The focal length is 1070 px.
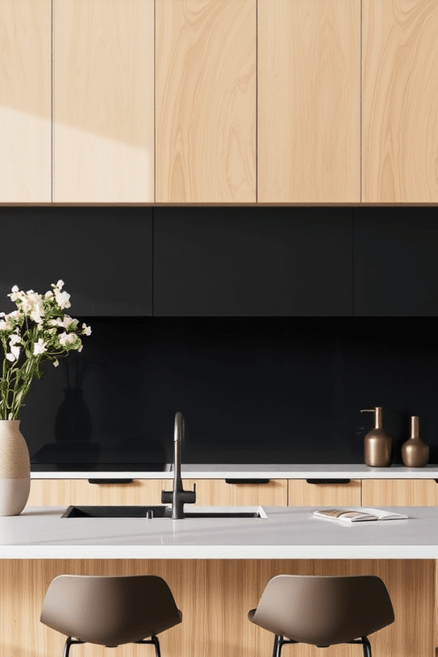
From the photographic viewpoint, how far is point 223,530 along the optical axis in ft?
10.3

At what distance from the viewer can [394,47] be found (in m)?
4.84

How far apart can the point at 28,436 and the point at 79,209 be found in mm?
1207

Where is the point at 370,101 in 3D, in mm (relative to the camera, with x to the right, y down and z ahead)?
(684, -1026, 4828)

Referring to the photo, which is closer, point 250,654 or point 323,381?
point 250,654

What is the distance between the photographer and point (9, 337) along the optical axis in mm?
3477

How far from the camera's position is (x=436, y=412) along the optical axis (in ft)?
17.7

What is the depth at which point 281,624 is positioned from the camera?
9.39ft

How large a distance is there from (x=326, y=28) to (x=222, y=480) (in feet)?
6.87

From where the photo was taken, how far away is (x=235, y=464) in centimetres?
533

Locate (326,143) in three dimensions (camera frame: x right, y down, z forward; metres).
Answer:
(0.48, -0.84, 4.83)

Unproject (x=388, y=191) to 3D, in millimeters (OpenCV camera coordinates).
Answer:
(763, -618, 4833)

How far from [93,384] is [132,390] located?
20 cm

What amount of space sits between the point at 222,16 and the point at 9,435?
93.4 inches

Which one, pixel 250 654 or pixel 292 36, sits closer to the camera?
pixel 250 654

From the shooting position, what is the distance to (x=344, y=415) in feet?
17.7

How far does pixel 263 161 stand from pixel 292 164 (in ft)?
0.43

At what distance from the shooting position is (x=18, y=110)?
4.82 m

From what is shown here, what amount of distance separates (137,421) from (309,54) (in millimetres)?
1971

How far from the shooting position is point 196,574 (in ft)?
10.5
